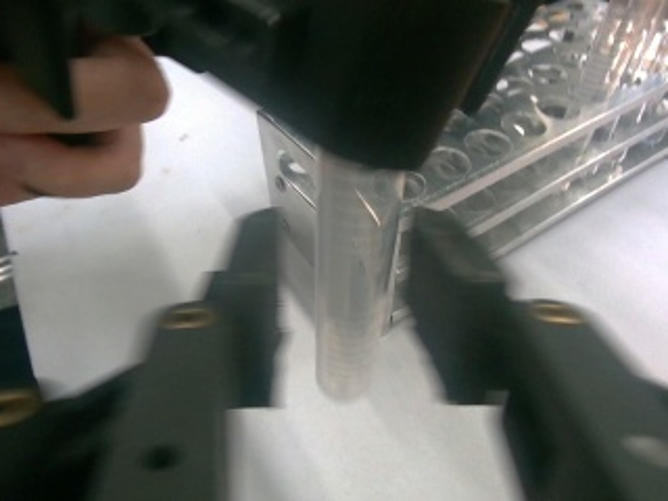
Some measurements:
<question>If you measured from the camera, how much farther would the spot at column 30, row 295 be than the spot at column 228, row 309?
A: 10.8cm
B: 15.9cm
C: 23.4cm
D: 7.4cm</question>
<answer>B: 15.9cm</answer>
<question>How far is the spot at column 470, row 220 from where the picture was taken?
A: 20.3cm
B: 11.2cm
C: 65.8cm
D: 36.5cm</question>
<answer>A: 20.3cm</answer>
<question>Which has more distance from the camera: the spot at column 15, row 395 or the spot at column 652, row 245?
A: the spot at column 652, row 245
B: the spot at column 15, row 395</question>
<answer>A: the spot at column 652, row 245</answer>
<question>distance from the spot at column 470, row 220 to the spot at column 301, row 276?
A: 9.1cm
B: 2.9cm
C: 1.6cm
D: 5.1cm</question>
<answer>A: 9.1cm</answer>
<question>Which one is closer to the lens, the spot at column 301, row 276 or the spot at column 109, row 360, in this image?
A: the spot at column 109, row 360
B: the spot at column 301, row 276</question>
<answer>A: the spot at column 109, row 360</answer>
